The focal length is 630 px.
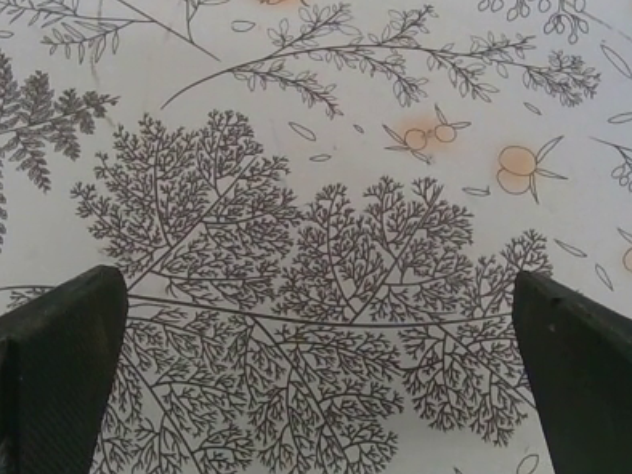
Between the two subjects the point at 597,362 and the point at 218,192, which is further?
the point at 218,192

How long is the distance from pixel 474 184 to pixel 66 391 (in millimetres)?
122

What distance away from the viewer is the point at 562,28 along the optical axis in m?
0.194

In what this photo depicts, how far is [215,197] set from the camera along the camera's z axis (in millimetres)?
178

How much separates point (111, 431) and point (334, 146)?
0.323ft

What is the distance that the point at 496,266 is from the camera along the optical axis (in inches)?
7.00

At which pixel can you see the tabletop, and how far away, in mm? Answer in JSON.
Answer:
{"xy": [332, 58], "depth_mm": 189}

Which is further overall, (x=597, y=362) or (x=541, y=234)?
(x=541, y=234)

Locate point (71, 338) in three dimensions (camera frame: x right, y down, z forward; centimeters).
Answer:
(-4.4, 1.8, 11.4)

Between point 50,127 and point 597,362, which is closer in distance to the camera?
point 597,362

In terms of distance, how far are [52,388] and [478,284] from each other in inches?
4.52

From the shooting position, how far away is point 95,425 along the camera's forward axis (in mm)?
129

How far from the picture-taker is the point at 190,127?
0.598 feet

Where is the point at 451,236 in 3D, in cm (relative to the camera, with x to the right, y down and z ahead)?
(3.8, 0.0, 17.9)

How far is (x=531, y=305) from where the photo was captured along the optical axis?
0.140 metres

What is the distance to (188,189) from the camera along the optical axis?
0.179m

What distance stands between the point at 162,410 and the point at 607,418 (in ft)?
0.355

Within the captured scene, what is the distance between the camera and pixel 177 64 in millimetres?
186
